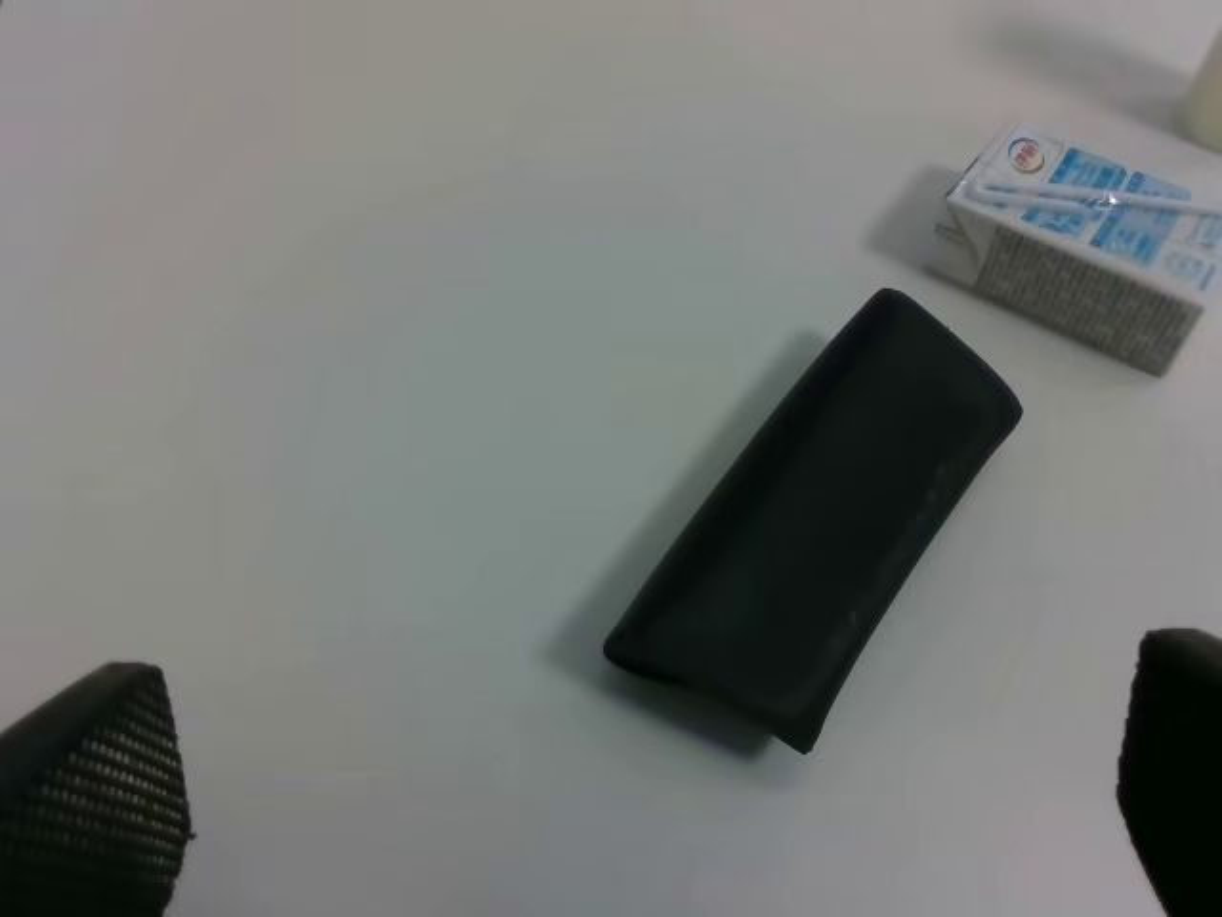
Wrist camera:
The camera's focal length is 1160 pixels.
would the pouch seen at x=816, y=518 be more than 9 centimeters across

no

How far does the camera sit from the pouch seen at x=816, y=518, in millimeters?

~385 millimeters

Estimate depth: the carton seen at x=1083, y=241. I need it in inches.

~17.8 inches

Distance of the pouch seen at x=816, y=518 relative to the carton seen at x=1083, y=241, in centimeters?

~16.8 centimeters

